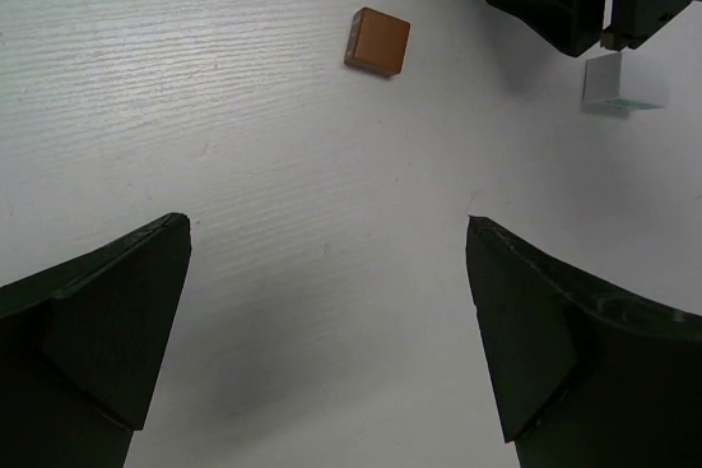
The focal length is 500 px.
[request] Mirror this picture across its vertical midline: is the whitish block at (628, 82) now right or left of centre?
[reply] left
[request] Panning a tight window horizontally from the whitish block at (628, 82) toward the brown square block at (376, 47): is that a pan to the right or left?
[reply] left
